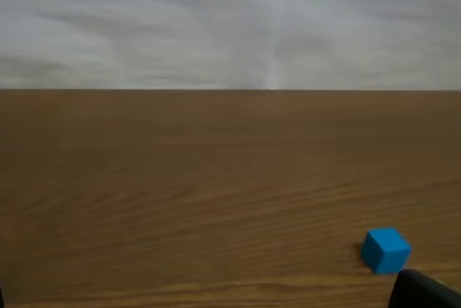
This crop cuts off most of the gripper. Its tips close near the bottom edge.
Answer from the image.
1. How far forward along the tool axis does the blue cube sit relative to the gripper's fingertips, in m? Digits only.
0.198
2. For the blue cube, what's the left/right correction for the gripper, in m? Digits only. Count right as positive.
0.149
